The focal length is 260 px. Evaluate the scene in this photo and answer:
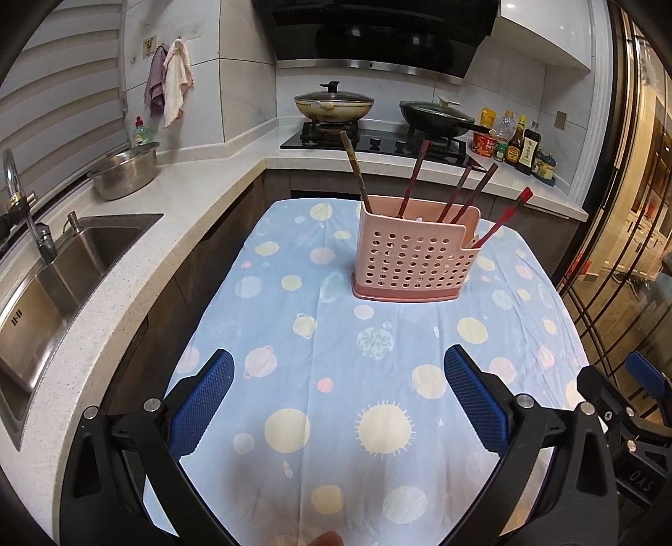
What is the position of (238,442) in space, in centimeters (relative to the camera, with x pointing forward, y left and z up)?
(22.4, 10.7, -18.6)

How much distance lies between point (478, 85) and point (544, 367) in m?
1.317

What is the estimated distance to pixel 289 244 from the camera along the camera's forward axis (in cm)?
48.5

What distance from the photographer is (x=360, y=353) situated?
323mm

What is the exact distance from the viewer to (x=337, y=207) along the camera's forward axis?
578mm

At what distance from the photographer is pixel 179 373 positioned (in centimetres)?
27.8

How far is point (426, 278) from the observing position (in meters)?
0.367

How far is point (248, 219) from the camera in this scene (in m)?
0.721

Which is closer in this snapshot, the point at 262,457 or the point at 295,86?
the point at 262,457

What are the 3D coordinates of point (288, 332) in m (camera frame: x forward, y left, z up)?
(0.341, 0.065, -0.081)

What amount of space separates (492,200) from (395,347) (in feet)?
2.382

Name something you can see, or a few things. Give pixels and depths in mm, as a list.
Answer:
- blue planet-print tablecloth (345, 345): 331 mm

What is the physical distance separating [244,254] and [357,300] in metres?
0.229

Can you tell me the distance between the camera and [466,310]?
0.383 m

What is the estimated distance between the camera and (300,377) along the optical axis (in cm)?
29.3

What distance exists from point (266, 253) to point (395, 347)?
0.283 m

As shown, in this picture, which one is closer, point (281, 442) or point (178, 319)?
point (281, 442)
